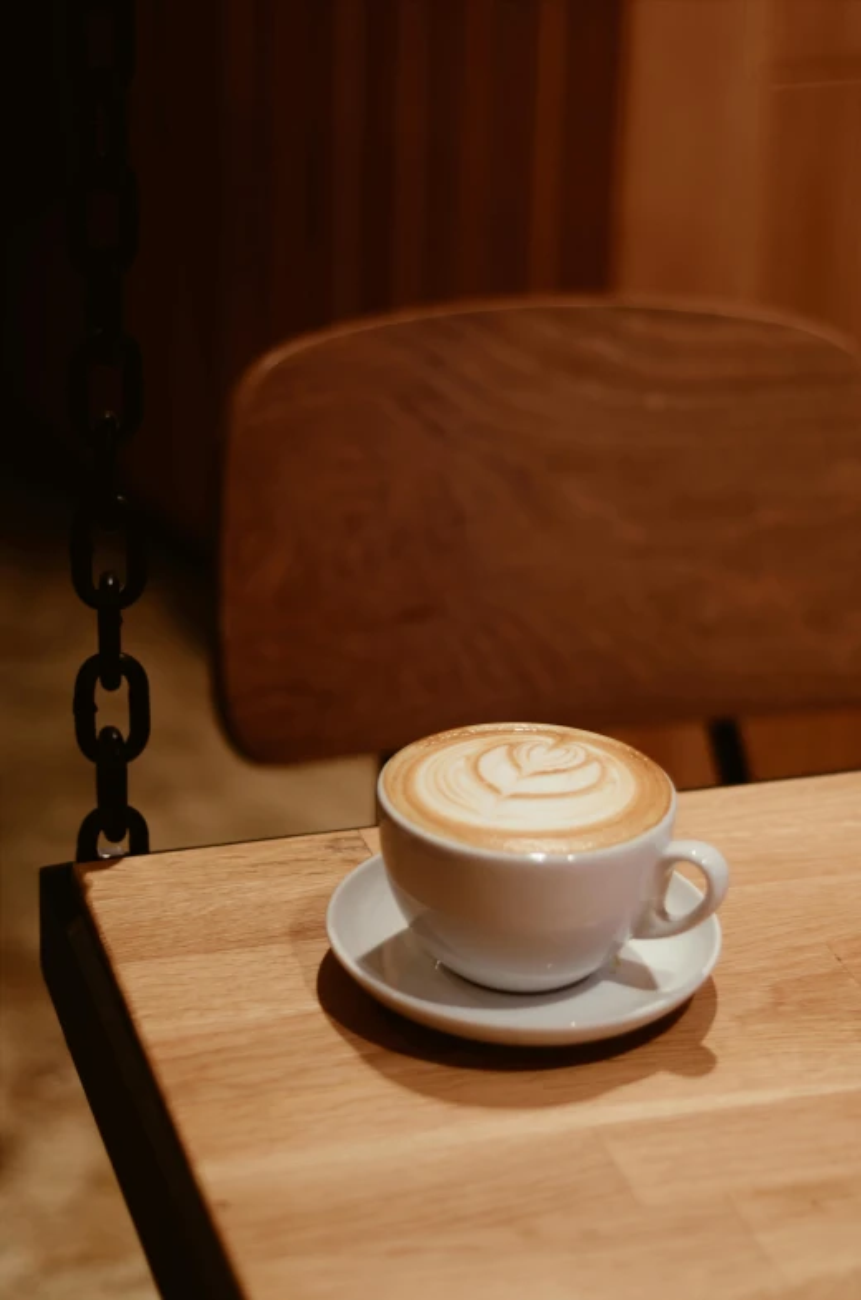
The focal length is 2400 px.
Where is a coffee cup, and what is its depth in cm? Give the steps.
Location: (533, 850)
Edges: (381, 823), (726, 886)
Span in the image = √((726 - 381)² + (886 - 823)²) = 351 px
True span ≈ 13.0 cm
Distance from the camera = focal length · true span / span in the image = 2400 · 13.0 / 351 = 88.9 cm
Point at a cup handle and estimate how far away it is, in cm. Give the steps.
Location: (704, 906)
Edges: (654, 938), (712, 845)
Span in the image = √((712 - 654)² + (938 - 845)²) = 110 px
True span ≈ 4.1 cm
Distance from the camera = focal length · true span / span in the image = 2400 · 4.1 / 110 = 89.5 cm
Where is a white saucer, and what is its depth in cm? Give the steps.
Location: (512, 1014)
Edges: (333, 951), (694, 991)
Span in the image = √((694 - 333)² + (991 - 951)²) = 363 px
True span ≈ 13.8 cm
Distance from the camera = focal length · true span / span in the image = 2400 · 13.8 / 363 = 91.2 cm
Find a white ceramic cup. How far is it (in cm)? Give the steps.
Location: (540, 900)
Edges: (394, 896), (719, 900)
Span in the image = √((719 - 394)² + (900 - 896)²) = 325 px
True span ≈ 11.9 cm
Distance from the camera = focal length · true span / span in the image = 2400 · 11.9 / 325 = 87.9 cm
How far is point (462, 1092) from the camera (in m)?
0.854
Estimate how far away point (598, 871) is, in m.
0.866
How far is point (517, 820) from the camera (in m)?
0.878
